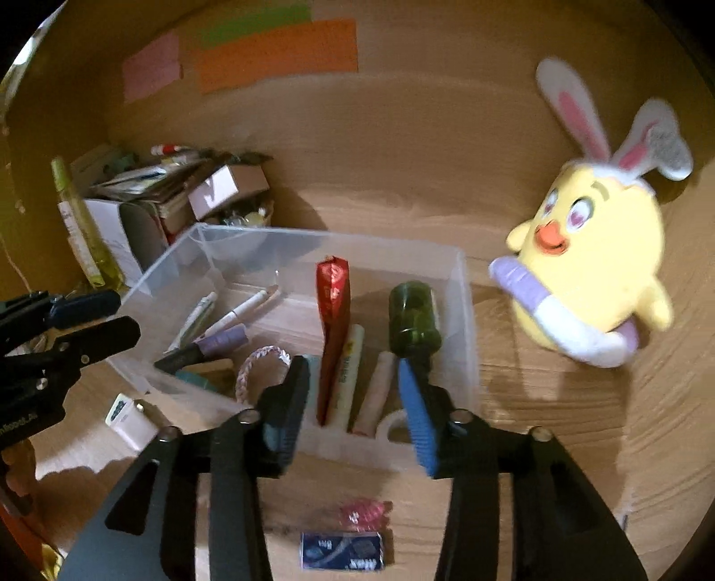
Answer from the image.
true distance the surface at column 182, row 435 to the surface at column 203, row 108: 38 cm
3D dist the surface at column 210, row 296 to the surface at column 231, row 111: 23 cm
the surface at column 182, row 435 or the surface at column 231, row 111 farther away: the surface at column 231, row 111
